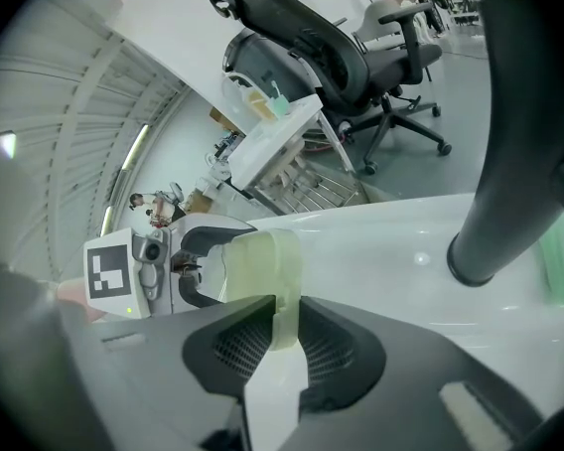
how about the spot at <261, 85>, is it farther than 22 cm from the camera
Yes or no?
Yes.
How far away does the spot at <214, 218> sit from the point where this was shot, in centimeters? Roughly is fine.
Approx. 18 cm.
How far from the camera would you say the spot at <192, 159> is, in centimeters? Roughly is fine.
Approx. 395 cm.
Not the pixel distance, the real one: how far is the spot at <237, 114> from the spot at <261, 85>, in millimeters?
Approx. 681 mm.
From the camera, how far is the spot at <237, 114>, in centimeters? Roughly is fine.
Approx. 109 cm.
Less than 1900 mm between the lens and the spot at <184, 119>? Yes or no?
No.
